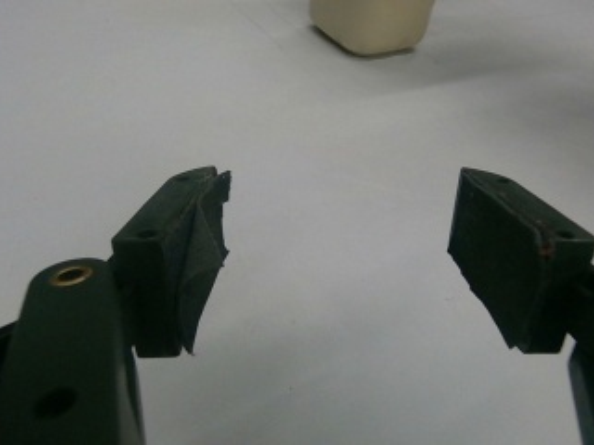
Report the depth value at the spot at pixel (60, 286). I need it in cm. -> 7.1cm
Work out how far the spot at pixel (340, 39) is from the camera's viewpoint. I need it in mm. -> 311mm
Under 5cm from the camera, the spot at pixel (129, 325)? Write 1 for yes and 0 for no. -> 0
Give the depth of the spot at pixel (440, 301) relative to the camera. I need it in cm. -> 16.6cm
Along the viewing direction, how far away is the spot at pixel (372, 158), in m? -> 0.229m
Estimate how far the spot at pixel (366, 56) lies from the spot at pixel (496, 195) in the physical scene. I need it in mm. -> 266mm
